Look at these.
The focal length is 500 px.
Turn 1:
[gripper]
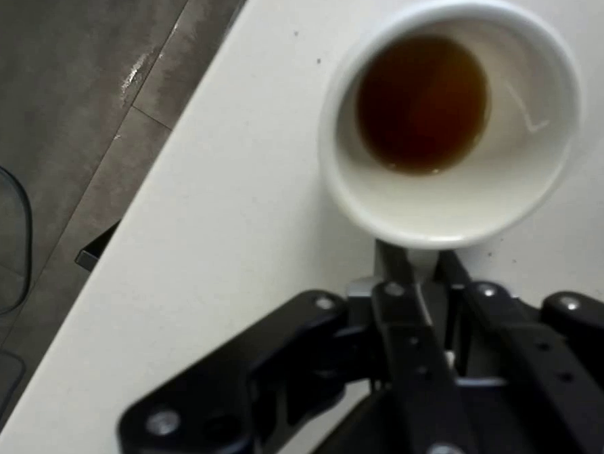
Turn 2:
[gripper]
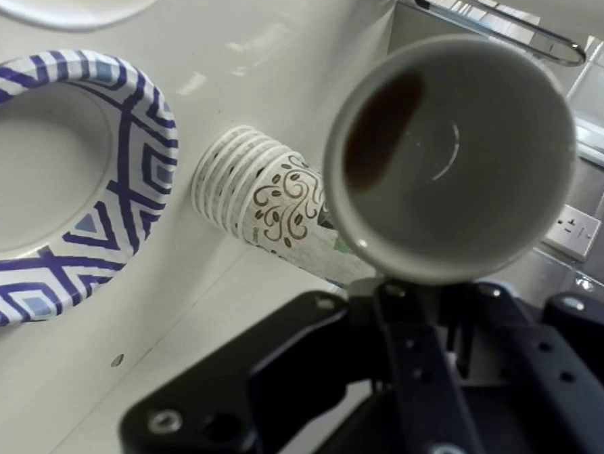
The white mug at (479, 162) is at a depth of 15 cm.
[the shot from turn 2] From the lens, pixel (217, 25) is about 33 cm away.
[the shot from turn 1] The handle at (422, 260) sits 16 cm from the camera.
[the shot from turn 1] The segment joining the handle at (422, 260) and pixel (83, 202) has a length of 103 cm.
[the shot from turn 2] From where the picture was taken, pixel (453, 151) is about 16 cm away.
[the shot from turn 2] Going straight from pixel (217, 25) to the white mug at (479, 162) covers 24 cm.
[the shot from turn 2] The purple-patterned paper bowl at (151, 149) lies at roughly 29 cm from the camera.
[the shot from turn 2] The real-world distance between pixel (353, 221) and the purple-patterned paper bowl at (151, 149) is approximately 19 cm.
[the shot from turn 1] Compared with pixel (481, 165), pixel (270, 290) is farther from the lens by 3 cm.
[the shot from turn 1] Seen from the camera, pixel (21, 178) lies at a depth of 105 cm.
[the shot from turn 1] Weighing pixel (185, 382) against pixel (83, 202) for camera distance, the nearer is pixel (185, 382).
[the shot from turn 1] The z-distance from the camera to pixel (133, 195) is 106 cm.
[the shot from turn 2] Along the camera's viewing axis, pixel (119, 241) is 31 cm out.
